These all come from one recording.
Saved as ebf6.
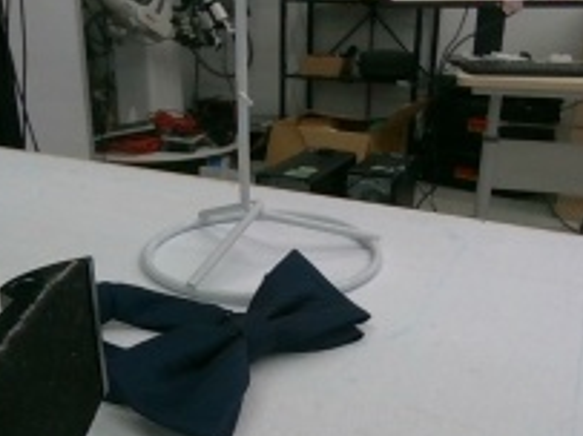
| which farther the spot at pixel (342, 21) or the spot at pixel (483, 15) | the spot at pixel (342, 21) |
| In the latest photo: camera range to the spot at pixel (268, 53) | 11.2ft |
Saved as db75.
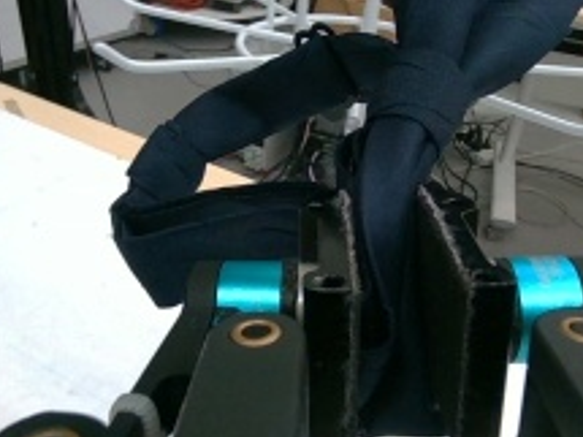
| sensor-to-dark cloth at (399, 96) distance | 0.4ft |
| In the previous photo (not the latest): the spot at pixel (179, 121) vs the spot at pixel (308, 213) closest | the spot at pixel (308, 213) |
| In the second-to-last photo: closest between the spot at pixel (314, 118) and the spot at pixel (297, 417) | the spot at pixel (297, 417) |
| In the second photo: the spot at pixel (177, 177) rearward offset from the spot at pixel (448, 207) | 0.3ft |
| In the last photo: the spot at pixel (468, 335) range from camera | 0.3ft |
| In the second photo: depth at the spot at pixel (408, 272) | 0.3ft |
